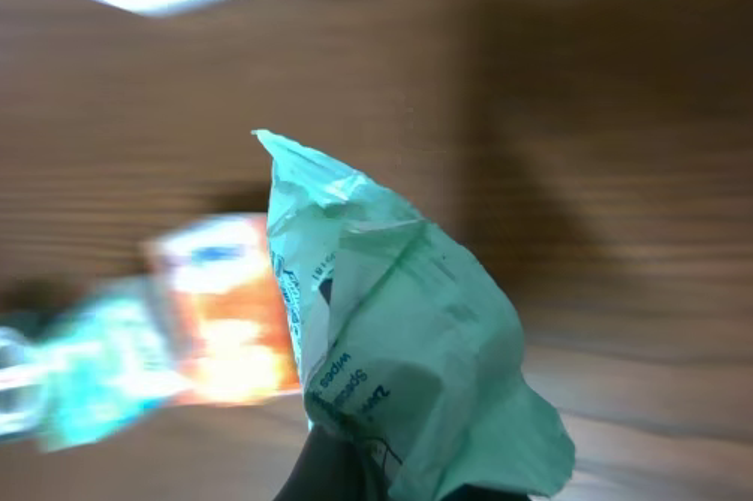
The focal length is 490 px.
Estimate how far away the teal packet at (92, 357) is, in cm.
22.4
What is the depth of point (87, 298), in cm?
25.1
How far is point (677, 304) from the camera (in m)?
0.17
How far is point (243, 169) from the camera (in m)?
0.22
